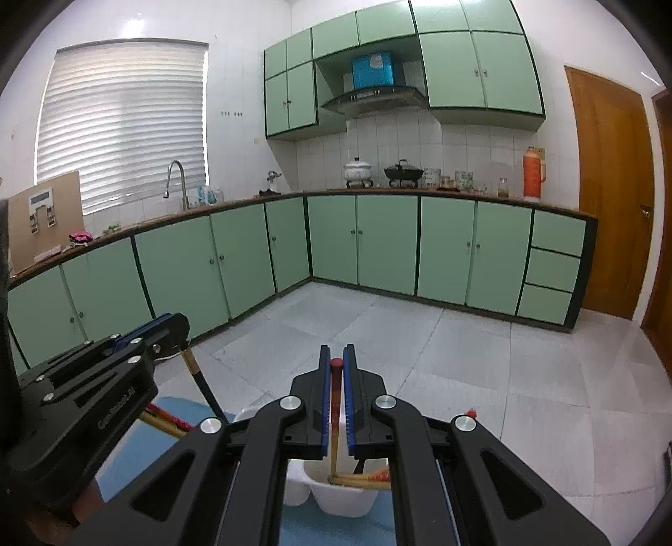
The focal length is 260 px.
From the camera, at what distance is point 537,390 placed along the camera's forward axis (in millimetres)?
870

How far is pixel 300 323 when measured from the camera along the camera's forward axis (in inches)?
64.71

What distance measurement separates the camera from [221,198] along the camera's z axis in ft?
6.199

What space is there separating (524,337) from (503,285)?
36.3cm

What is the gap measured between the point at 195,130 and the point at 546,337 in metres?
2.954

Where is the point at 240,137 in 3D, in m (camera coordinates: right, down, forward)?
(-0.864, -1.339, 1.927)

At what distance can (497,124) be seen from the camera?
134.7cm

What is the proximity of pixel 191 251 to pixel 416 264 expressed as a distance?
143.5 centimetres

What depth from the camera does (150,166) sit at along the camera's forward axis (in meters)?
1.347

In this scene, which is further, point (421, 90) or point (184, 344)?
point (421, 90)

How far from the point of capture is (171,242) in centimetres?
118.1

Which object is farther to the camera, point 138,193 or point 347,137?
point 347,137

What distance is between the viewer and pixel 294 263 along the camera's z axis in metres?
2.080

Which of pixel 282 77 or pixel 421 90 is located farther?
pixel 282 77

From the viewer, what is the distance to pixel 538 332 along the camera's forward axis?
127.2cm

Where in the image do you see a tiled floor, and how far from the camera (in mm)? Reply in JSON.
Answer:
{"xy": [461, 348], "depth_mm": 1270}

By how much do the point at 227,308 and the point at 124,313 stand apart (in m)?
0.695

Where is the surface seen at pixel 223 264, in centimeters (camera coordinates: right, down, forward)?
(-69.9, -13.2, 149.7)

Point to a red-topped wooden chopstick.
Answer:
[335, 421]
